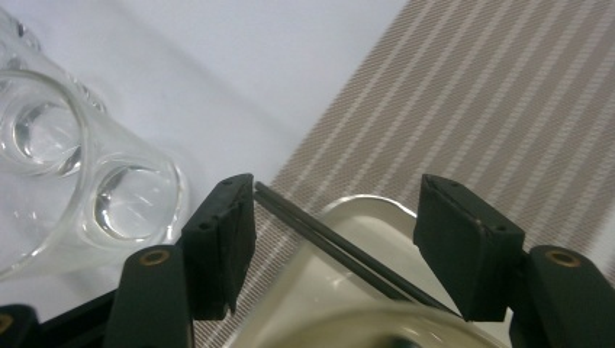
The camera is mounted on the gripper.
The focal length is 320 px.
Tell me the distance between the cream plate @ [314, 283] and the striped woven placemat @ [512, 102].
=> Roughly 5.9 inches.
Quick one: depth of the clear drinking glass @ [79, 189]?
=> It's about 7.4 inches away.
